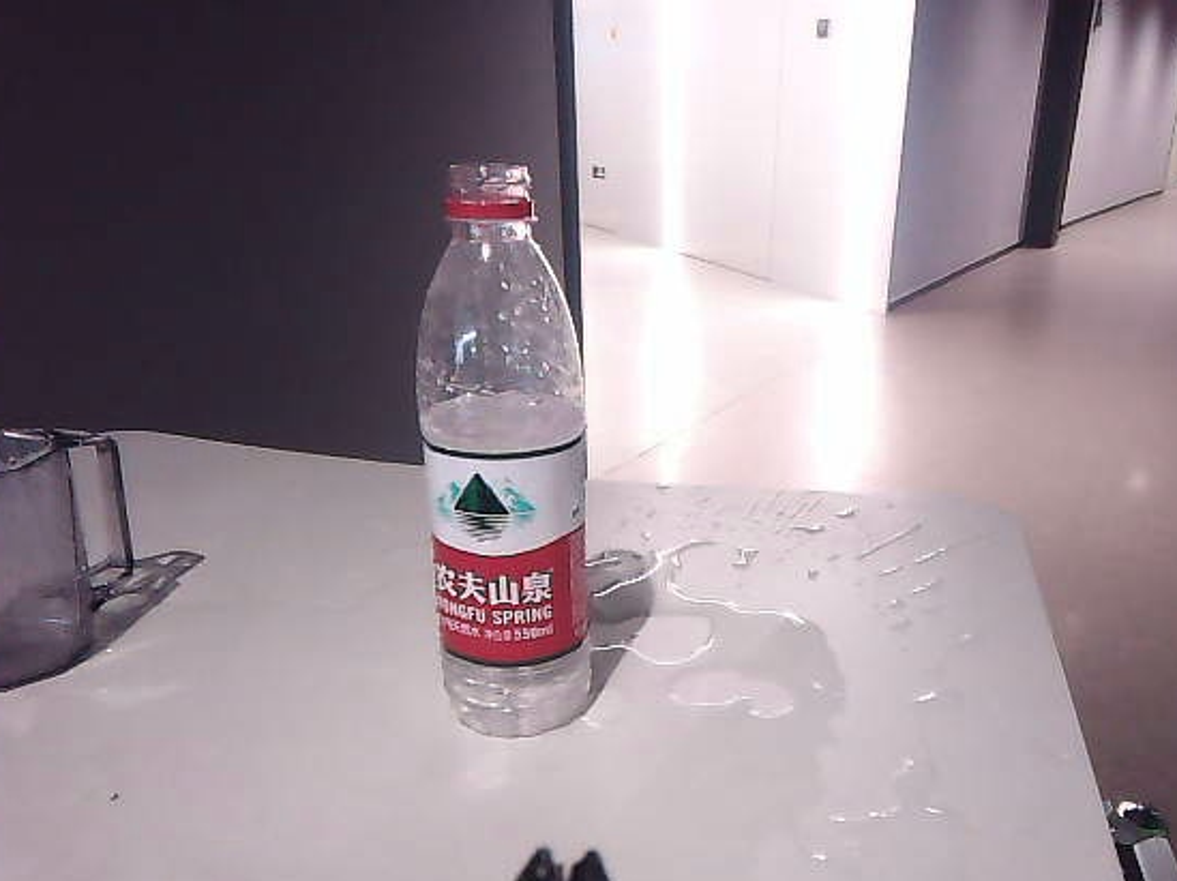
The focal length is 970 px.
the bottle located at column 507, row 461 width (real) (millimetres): 61
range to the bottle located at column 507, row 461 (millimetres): 362
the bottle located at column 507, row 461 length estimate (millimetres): 227
